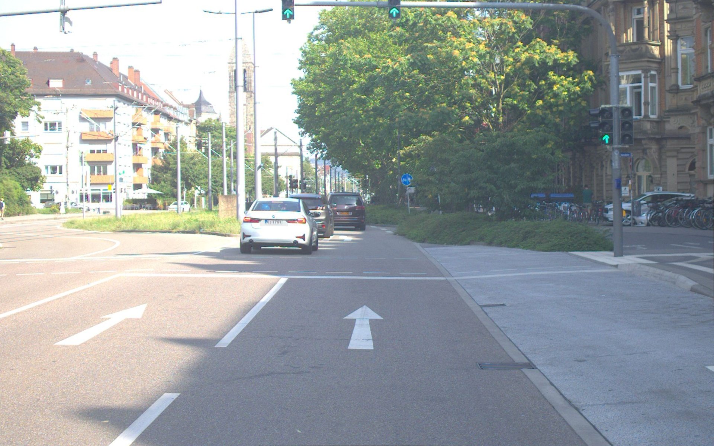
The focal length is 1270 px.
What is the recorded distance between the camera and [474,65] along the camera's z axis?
2584 inches

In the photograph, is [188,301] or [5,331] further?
[188,301]

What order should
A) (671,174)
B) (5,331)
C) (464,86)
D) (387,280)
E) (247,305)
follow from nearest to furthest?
(5,331), (247,305), (387,280), (671,174), (464,86)

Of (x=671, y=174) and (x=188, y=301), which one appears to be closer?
(x=188, y=301)

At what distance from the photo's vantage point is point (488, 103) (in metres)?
69.2

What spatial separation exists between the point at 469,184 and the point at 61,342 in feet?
92.3

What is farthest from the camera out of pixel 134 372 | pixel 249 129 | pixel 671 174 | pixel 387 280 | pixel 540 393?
pixel 671 174

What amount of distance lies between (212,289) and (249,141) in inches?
1146

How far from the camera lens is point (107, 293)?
1872 centimetres

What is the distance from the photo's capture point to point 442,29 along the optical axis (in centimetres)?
6745

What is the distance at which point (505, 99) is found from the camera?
6834 centimetres

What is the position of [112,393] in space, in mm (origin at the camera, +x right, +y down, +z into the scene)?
(-1875, 1344, 9865)

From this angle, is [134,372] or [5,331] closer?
[134,372]

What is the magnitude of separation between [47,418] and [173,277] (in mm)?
13472

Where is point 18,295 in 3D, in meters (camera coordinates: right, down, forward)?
(-4.96, 1.13, 18.82)

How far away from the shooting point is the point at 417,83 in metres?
67.1

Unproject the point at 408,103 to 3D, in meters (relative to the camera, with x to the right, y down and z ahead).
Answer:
(2.89, -6.16, 68.59)

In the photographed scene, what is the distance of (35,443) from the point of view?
26.0 feet

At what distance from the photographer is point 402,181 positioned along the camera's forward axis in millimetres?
68224

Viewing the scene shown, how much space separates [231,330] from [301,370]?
3226 millimetres

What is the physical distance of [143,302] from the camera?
17.5 m

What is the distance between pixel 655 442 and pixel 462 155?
37.5 meters

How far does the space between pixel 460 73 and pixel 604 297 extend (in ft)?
166
